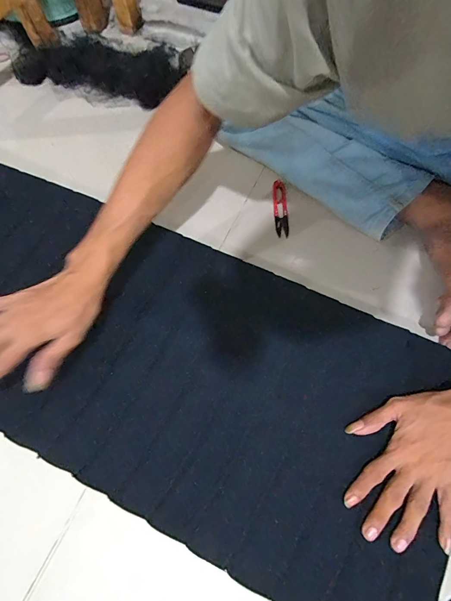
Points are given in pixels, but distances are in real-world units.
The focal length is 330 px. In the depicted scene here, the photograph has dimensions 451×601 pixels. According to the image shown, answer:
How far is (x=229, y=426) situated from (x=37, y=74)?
748mm

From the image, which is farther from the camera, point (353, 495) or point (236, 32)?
point (353, 495)

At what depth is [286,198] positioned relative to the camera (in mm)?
540

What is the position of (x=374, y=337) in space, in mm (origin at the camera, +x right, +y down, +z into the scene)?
(201, 50, 447)

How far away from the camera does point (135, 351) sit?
445 millimetres

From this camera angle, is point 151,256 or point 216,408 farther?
point 151,256

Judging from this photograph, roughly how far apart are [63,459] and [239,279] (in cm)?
31.5

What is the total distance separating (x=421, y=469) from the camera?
364mm

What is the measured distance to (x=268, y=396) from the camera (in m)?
0.436

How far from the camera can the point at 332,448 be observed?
0.393 m

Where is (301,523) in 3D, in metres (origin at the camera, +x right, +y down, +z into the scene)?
(0.082, 0.241, 0.359)

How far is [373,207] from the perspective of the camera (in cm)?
49.9

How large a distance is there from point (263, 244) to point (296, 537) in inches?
14.68

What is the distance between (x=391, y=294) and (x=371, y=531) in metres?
0.295

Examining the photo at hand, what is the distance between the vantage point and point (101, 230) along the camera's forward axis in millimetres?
387

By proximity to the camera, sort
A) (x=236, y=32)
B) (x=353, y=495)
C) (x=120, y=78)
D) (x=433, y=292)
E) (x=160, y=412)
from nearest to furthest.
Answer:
(x=236, y=32), (x=353, y=495), (x=160, y=412), (x=433, y=292), (x=120, y=78)

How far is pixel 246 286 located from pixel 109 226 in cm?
20.3

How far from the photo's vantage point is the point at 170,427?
415mm

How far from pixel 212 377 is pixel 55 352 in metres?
0.194

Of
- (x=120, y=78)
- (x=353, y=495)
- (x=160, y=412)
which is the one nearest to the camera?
(x=353, y=495)

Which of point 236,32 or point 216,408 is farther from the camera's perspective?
point 216,408

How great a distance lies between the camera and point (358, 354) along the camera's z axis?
1.457 ft

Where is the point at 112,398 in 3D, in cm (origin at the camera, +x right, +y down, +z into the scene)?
(-14.2, 12.3, 41.8)
